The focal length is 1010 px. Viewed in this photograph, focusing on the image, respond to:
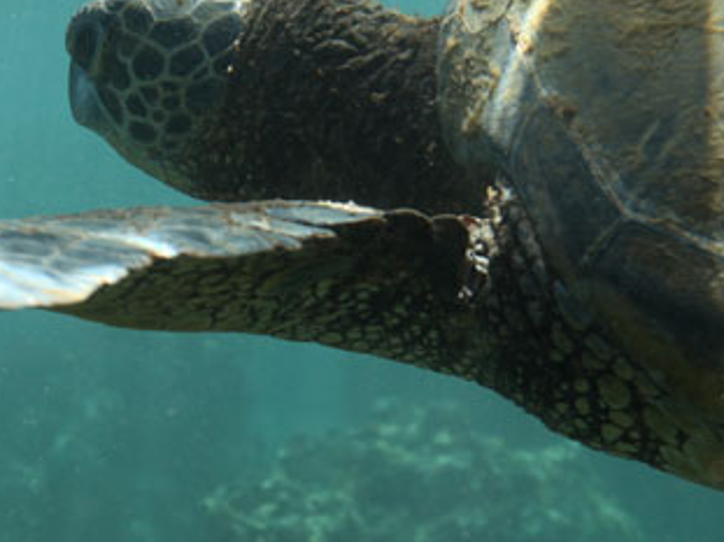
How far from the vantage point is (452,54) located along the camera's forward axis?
2752 mm

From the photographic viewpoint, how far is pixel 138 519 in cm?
1585

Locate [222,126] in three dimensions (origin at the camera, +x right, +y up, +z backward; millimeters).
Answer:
(-496, 516, -3549)

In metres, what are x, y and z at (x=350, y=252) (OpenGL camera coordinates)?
(-0.03, 0.05, -2.37)

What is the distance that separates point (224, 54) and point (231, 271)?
1.46 m

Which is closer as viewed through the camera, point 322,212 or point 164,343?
point 322,212

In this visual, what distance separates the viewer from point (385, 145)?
3.10m

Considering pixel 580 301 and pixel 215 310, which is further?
pixel 215 310

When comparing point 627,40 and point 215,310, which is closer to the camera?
point 627,40

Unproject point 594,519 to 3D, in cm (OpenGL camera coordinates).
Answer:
(270, -286, -1193)

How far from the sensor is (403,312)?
2.70 metres

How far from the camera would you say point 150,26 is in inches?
140

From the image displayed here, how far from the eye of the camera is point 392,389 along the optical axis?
18.5 meters

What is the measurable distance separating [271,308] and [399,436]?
38.1 ft

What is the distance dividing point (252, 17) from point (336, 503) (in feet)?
31.4

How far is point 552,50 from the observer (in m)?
2.27

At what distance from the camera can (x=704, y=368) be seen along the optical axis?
1931 mm

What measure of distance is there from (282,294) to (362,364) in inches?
680

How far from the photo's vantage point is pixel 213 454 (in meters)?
17.4

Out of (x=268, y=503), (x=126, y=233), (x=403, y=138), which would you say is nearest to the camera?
(x=126, y=233)

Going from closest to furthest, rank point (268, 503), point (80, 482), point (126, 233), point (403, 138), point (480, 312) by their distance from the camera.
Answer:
point (126, 233)
point (480, 312)
point (403, 138)
point (268, 503)
point (80, 482)

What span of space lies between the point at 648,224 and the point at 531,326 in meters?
0.46

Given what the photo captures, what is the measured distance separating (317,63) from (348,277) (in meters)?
1.09
